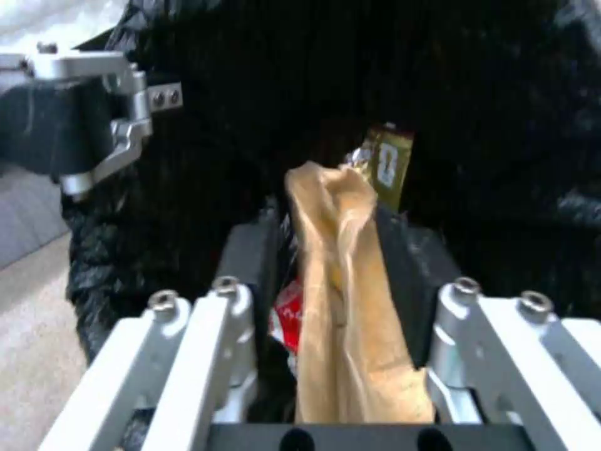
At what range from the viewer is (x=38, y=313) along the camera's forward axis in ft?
1.880

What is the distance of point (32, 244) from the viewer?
2.119 feet

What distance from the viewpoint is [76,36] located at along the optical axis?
49.8 centimetres

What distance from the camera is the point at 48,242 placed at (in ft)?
2.177

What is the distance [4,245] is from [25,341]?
0.601ft

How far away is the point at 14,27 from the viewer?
0.447 m

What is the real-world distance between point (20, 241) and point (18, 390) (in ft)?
0.833

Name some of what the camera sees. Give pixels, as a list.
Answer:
- crumpled tan paper bag (341,300)

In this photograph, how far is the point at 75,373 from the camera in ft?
1.654

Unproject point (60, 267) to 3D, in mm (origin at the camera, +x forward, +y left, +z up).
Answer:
(629, 503, -65)

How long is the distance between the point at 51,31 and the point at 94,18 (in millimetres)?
64

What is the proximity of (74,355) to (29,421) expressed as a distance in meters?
0.084

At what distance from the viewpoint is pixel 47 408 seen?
0.477m

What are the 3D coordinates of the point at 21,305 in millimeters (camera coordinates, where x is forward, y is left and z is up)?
(584, 542, -116)

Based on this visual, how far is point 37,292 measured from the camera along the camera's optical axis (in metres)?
0.600
